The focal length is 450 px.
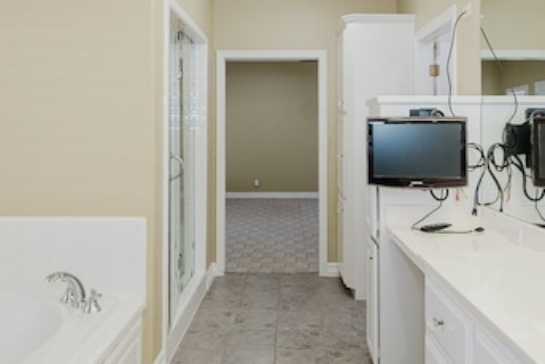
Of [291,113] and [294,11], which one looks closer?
[294,11]

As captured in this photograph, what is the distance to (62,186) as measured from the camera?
221 centimetres

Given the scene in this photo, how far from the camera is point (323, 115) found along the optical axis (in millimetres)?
4035

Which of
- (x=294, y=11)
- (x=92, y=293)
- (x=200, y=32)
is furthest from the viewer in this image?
(x=294, y=11)

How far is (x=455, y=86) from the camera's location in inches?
106

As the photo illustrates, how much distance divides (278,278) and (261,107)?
4763mm

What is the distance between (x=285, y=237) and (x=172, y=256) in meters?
3.05

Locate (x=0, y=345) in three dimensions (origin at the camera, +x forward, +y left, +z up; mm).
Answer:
(1998, 1238, -740)

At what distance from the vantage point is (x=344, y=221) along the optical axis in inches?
146

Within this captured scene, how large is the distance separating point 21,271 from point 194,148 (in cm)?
157

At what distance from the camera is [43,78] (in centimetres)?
215

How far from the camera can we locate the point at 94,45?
84.4 inches

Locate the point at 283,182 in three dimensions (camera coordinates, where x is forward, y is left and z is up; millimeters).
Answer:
(8530, -178, 21)

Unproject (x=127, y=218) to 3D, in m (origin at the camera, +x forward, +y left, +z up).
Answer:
(2.24, 0.74, -0.18)

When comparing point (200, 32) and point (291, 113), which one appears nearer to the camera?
point (200, 32)

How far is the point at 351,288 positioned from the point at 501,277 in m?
2.23

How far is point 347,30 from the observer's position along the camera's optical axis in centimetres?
344

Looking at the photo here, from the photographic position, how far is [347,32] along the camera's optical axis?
11.3 feet

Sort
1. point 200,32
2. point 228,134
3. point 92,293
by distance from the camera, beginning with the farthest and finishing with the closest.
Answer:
1. point 228,134
2. point 200,32
3. point 92,293

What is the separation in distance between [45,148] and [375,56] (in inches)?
95.8

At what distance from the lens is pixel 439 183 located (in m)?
2.23

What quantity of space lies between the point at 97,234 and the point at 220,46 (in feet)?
7.75

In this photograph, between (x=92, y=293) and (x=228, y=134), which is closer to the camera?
(x=92, y=293)
